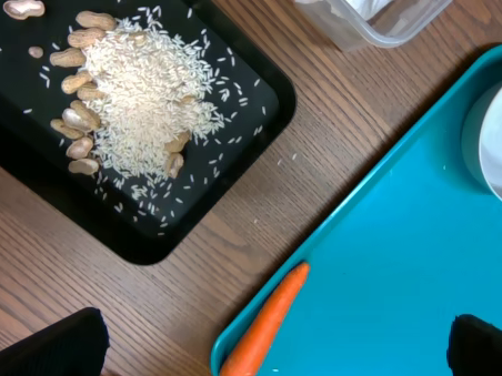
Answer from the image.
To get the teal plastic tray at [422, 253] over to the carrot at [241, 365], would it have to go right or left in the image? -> Left
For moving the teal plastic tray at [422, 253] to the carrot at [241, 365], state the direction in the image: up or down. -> Down
